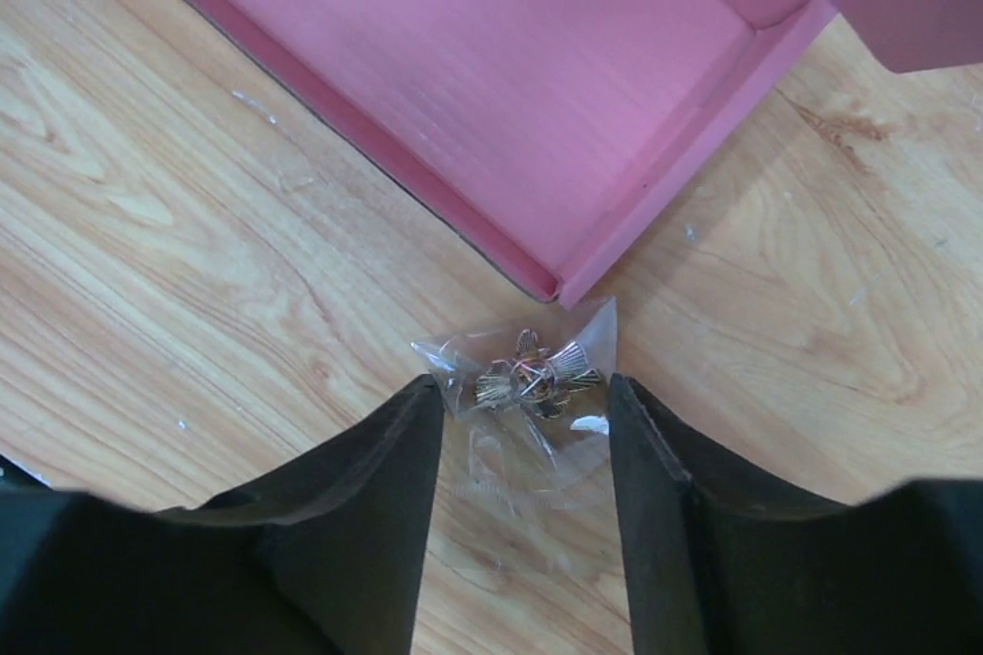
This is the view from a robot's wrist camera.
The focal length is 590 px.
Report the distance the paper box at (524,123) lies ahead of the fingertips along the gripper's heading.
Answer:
Looks like 4.6 centimetres.
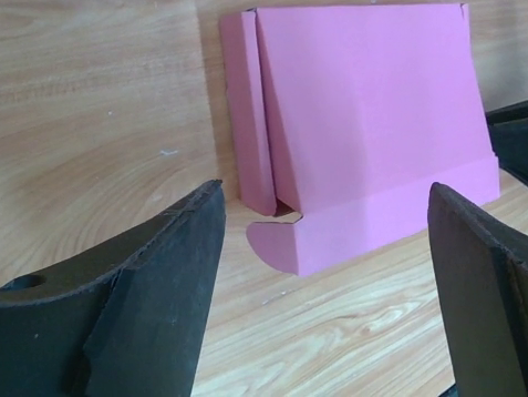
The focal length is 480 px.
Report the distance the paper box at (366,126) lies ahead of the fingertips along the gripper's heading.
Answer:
Looks like 4.8 centimetres.
